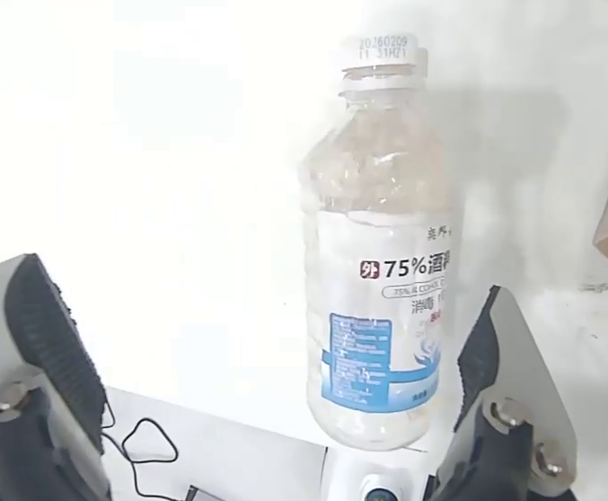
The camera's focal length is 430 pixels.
- d(the spot at (391, 234), the spot at (515, 131)) (inches): 4.3
- lens-to-spot at (96, 268) distance (inches): 10.8
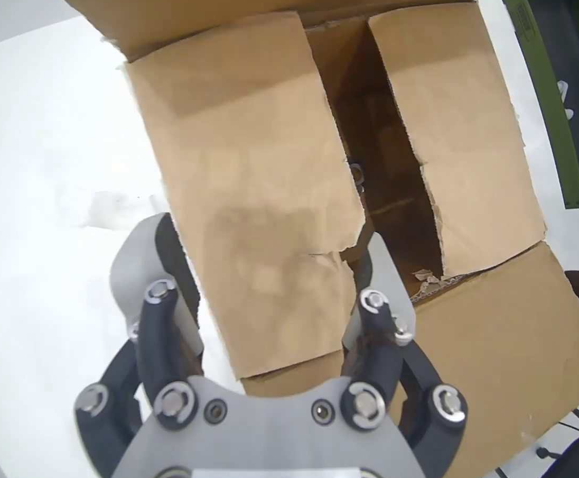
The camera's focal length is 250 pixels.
- d(the spot at (15, 247), the spot at (69, 333)) (inches): 4.9
- lens-to-spot at (253, 243) distance (inches): 6.8
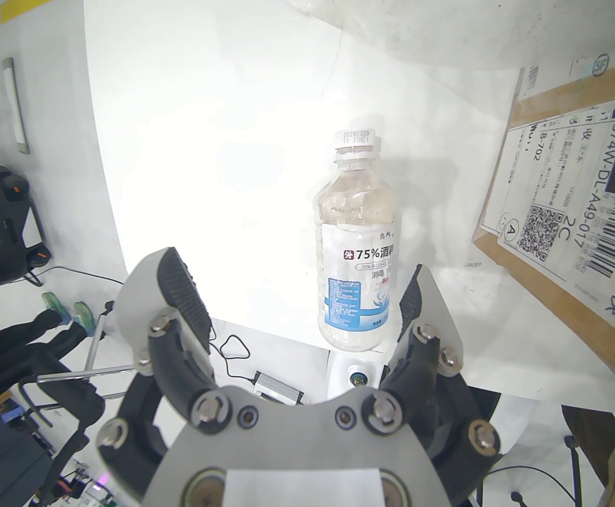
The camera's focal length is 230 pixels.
- d(the spot at (61, 290), the spot at (536, 428)) (inches): 113.9
- lens-to-spot at (447, 21) distance (inches): 5.8
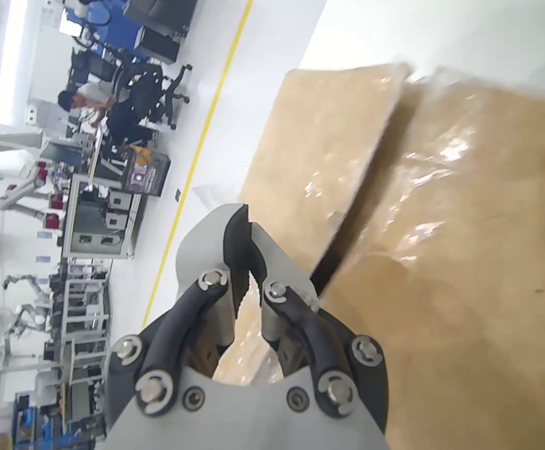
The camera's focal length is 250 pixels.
- d(the spot at (96, 303), the spot at (97, 98)) (inches): 135.7
- lens-to-spot at (177, 193) distance (inches): 92.5
